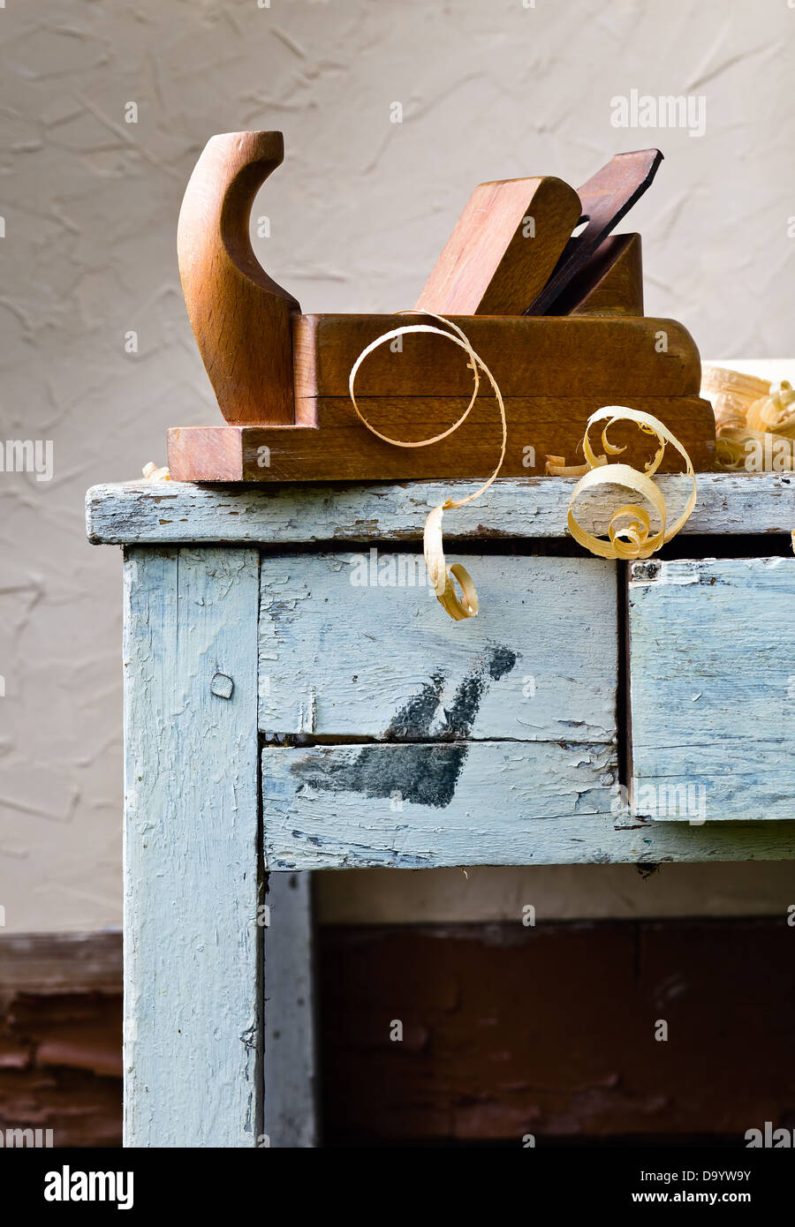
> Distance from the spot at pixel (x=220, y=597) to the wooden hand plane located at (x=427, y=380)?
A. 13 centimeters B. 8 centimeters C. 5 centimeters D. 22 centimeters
A
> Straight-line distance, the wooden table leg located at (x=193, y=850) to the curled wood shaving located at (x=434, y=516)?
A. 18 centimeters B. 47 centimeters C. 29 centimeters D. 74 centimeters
A
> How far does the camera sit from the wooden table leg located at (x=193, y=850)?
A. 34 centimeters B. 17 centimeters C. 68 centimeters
C
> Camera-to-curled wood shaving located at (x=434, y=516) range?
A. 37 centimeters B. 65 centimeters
B
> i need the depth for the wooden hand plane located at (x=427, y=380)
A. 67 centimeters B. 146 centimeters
A
